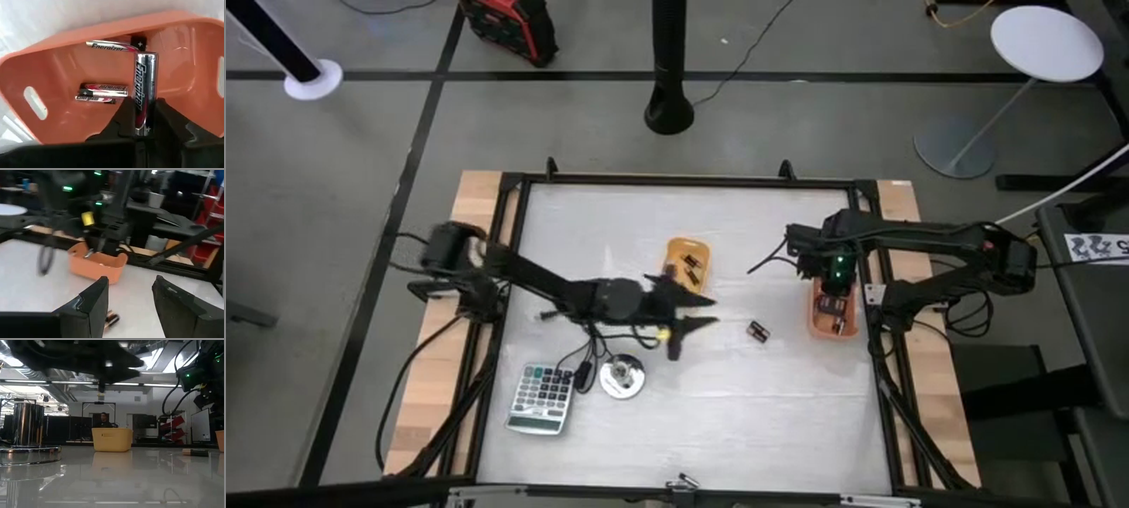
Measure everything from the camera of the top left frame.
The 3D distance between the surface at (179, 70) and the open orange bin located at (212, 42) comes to 4.1 centimeters.
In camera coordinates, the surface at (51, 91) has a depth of 17.8 centimeters.
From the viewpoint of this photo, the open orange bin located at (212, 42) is 13.3 centimeters away.
